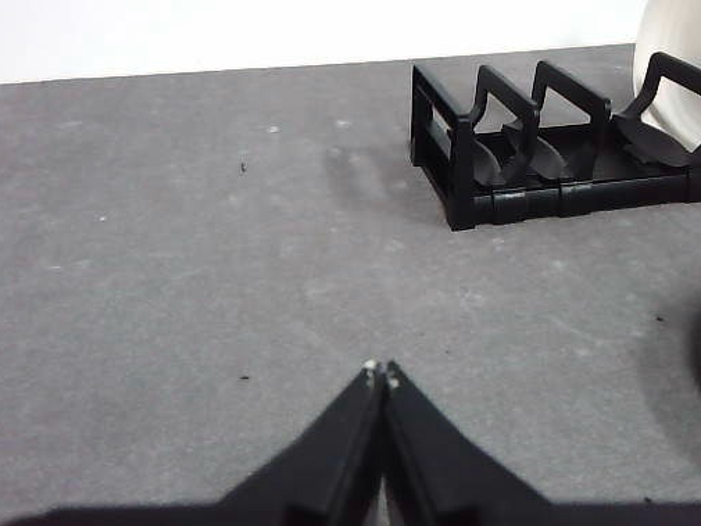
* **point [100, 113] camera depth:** 62.5cm
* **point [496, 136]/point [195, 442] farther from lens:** point [496, 136]
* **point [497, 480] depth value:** 8.3cm
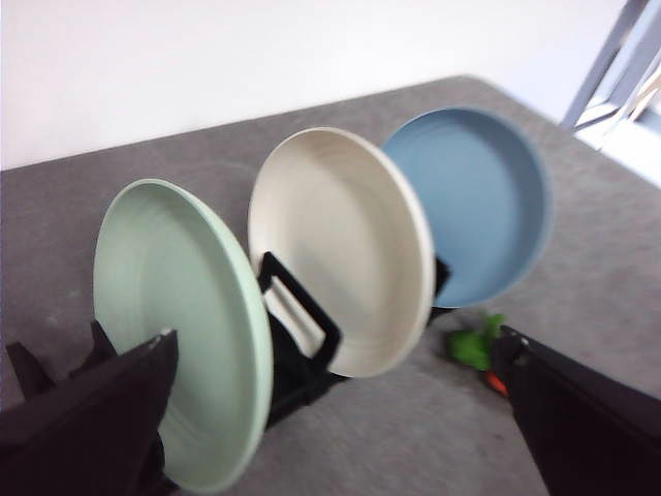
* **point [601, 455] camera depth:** 7.0cm
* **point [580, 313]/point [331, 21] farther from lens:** point [331, 21]
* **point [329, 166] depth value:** 38.7cm
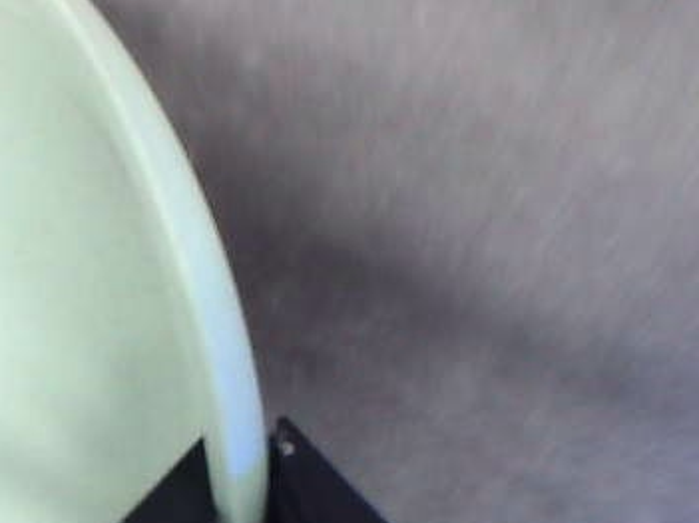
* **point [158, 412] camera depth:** 14.6cm
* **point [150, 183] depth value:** 9.9cm
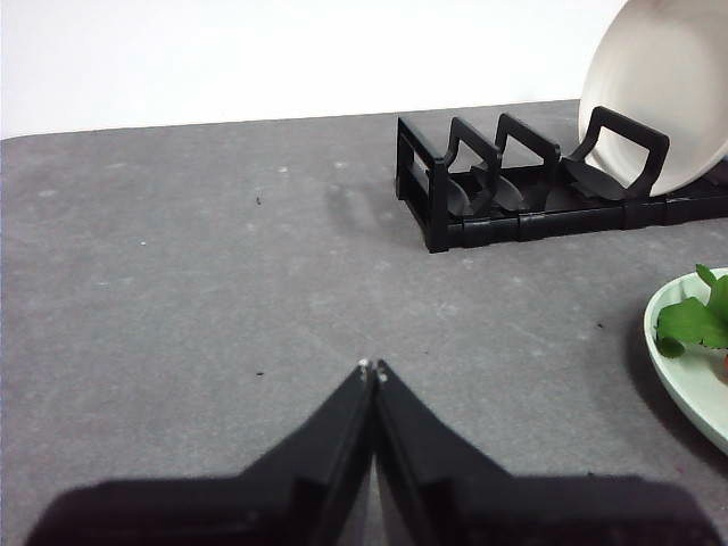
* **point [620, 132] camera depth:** 47.5cm
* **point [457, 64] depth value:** 76.7cm
